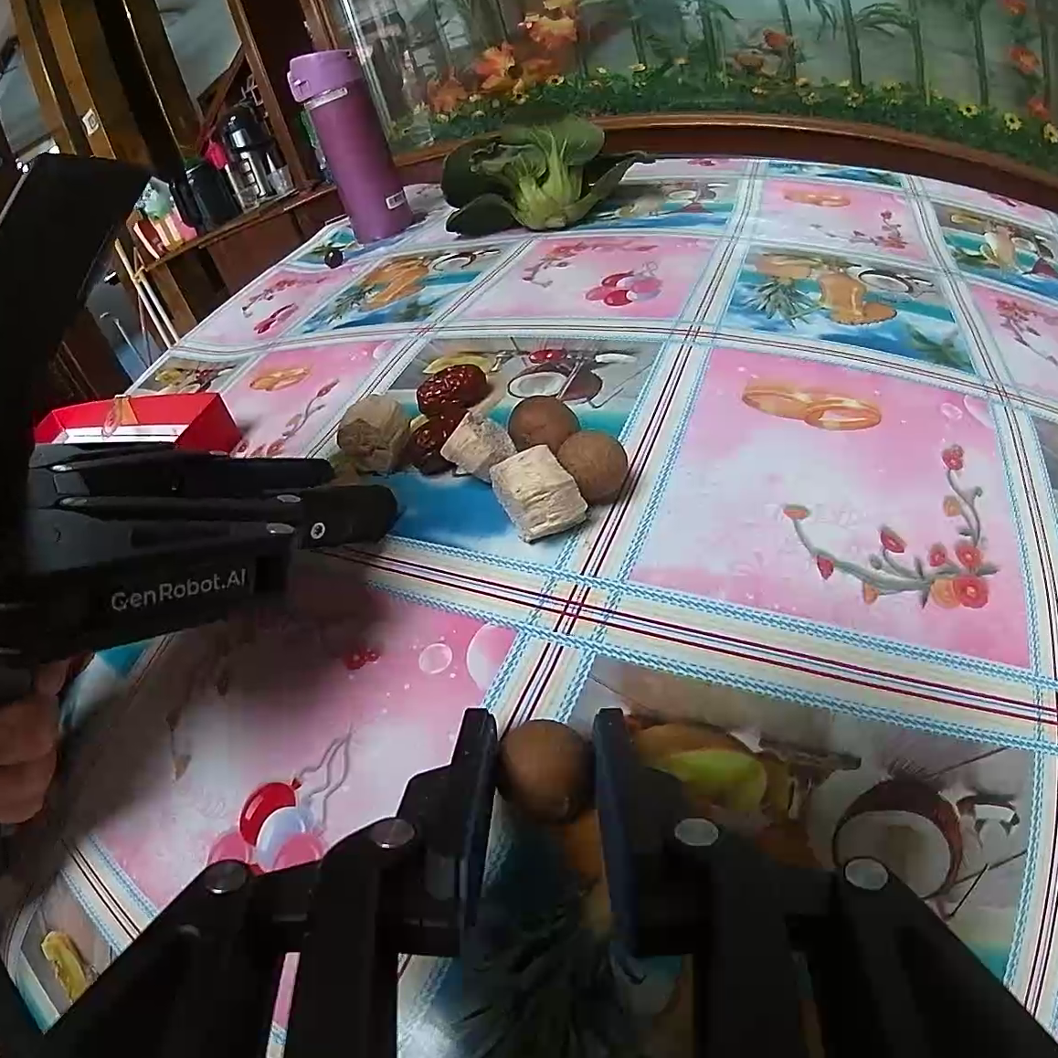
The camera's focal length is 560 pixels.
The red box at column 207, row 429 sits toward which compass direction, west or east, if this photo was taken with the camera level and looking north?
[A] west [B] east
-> A
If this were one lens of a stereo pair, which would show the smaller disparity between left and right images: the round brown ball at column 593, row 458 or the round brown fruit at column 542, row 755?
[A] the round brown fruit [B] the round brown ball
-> B
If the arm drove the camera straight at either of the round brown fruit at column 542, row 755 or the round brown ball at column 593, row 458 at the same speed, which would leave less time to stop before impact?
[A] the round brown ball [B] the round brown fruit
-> B
